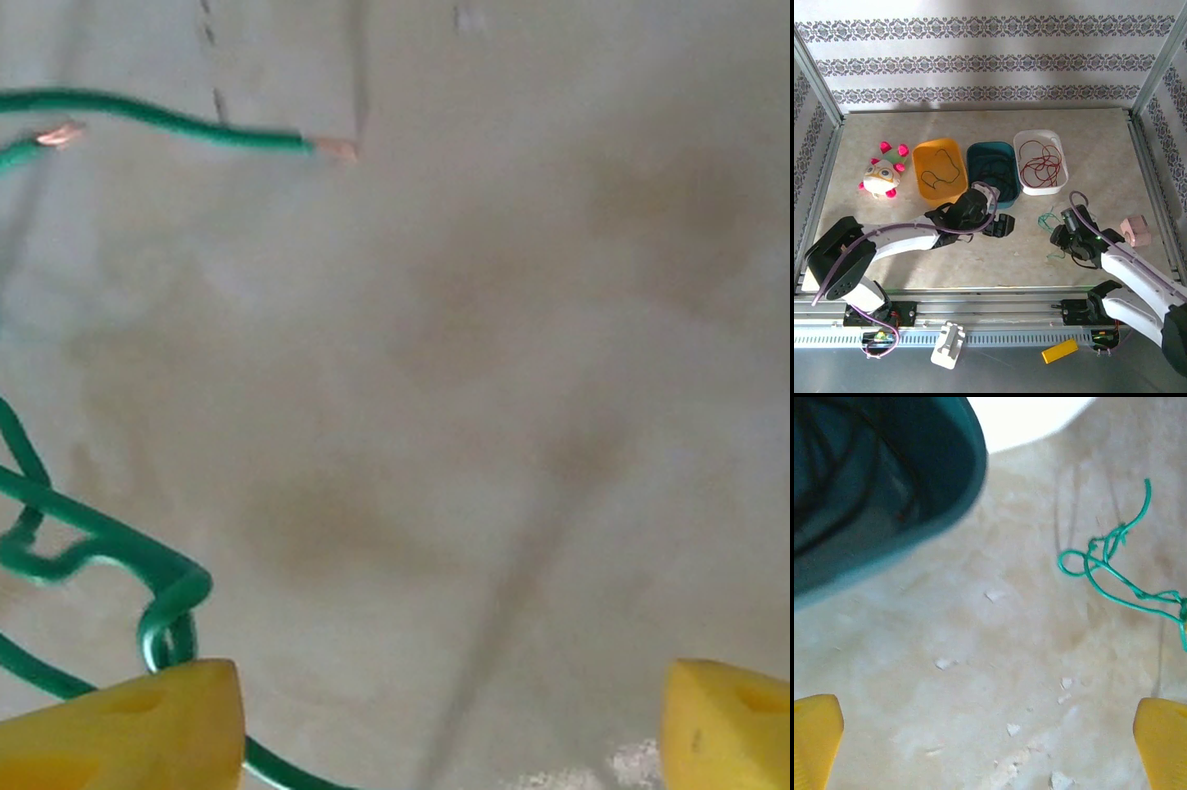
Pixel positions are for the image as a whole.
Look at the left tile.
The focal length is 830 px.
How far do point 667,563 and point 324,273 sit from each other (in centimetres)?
6.5

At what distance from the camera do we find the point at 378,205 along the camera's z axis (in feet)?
0.396

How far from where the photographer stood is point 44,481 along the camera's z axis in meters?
0.145

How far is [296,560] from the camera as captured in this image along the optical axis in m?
0.130

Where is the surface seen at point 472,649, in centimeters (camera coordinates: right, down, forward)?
(1.2, 3.8, 12.2)

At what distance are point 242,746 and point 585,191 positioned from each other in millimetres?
82

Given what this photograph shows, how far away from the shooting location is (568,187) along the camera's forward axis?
0.111m

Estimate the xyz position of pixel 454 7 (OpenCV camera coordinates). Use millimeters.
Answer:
(8, -54, 114)

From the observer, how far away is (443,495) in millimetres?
121

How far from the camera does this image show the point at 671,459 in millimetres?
110

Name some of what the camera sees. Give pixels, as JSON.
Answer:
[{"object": "green cable", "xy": [92, 101]}]

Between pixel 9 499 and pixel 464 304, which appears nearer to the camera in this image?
pixel 464 304

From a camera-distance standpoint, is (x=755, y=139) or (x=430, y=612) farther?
(x=430, y=612)

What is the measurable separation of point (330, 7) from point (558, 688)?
104 mm

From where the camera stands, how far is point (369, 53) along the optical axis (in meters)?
0.119

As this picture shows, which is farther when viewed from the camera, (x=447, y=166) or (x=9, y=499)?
(x=9, y=499)

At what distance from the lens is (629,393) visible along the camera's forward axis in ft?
0.364

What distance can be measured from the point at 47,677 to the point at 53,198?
83 mm
